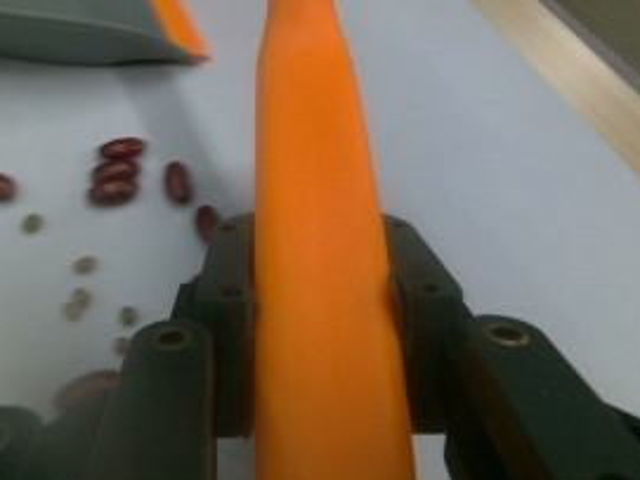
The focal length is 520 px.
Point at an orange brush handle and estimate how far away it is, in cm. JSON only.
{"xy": [331, 422], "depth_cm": 6.9}
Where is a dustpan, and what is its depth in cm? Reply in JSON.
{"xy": [60, 3], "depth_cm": 20.1}
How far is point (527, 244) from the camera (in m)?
0.19
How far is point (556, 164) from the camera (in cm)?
22.0
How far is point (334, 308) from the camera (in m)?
0.08
